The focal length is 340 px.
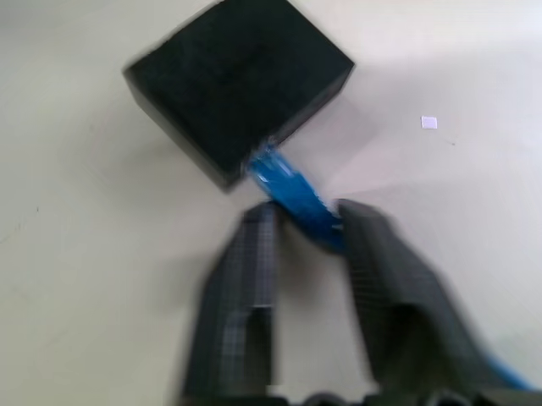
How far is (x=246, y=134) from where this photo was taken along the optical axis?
3.85 inches

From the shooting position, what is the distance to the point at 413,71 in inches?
4.89

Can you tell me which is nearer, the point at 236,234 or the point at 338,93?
the point at 236,234

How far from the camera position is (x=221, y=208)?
108 millimetres

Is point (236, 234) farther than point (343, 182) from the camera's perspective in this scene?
No

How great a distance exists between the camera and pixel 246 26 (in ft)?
0.338

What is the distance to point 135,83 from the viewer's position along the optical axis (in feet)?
0.317

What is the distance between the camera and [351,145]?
0.117 meters

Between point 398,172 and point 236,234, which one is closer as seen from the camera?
point 236,234

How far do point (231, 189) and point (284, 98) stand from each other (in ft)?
0.108

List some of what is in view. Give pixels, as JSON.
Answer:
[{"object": "blue Ethernet cable", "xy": [293, 196]}]

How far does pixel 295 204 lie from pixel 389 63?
0.071 m

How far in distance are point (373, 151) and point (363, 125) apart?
0.010 metres

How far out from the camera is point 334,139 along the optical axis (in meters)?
0.116

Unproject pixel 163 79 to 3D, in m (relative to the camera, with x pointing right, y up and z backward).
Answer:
(-0.030, 0.036, -0.097)

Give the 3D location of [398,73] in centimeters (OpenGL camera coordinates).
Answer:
(4.9, 4.8, -12.4)

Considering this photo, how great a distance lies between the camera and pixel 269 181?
96 mm

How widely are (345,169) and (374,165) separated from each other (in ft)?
0.035
